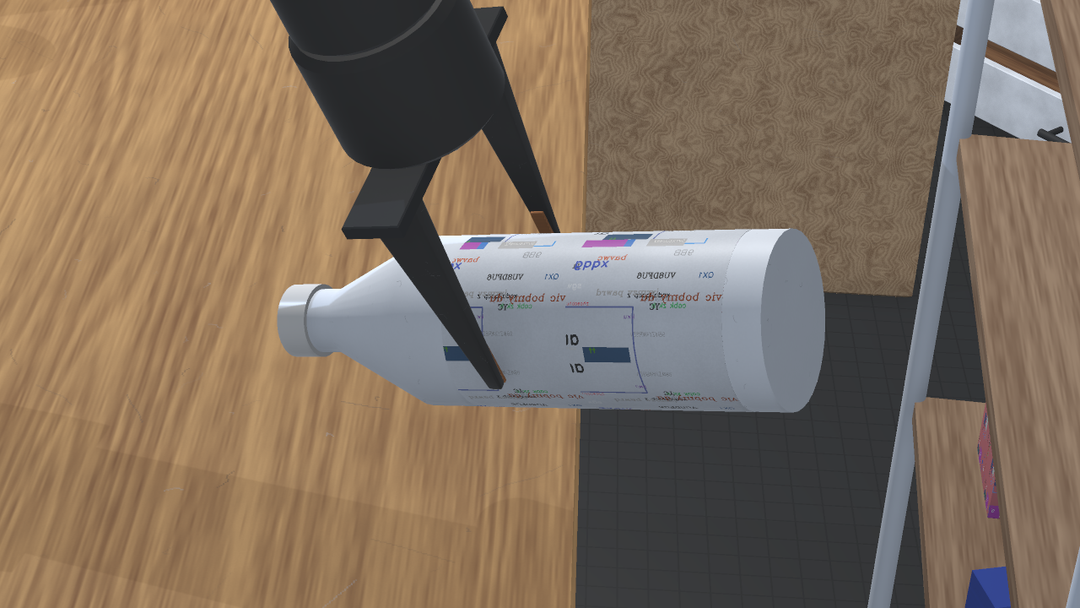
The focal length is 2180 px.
What's the as-the-crow-flies distance from the bottle located at 591,321 to pixel 239,595? Reply in plain English.
The actual distance between the bottle located at 591,321 and pixel 239,595 is close to 0.192 meters.
What's the as-the-crow-flies distance from pixel 455,80 to pixel 542,217? Reply in plain English.
The actual distance between pixel 455,80 and pixel 542,217 is close to 0.127 meters.
What's the as-the-crow-flies distance from pixel 834,285 to pixel 1057,164? Reply in plain English.
The actual distance between pixel 834,285 and pixel 1057,164 is close to 0.829 meters.
What's the as-the-crow-flies distance from pixel 861,388 to pixel 104,202? Reply in plain English.
The actual distance between pixel 861,388 and pixel 104,202 is close to 1.370 meters.
Depth ordering question: the bottle located at 591,321 in front of pixel 861,388 relative to the camera?
yep
Checking: how far is pixel 542,217 from my camera right now? Reply in plain English.
Pixel 542,217 sits 0.858 meters from the camera.
